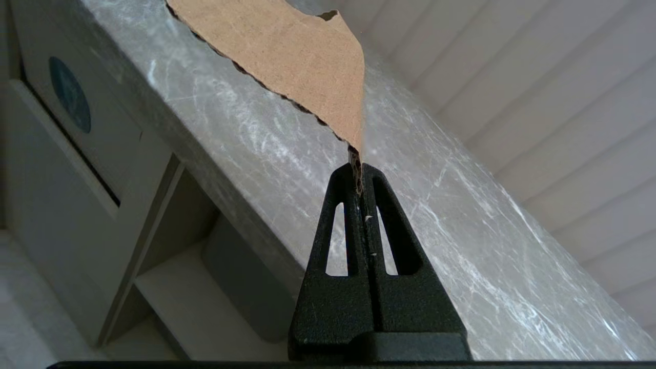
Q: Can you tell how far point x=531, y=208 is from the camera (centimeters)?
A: About 61.2 centimeters.
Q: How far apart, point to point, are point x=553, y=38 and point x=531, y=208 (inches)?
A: About 11.4 inches.
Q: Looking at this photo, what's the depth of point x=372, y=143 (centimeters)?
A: About 43.0 centimeters.
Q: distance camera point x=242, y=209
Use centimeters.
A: About 26.5 centimeters.
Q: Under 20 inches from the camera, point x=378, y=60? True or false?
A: False.
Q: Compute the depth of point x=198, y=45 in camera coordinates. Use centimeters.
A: About 33.9 centimeters.
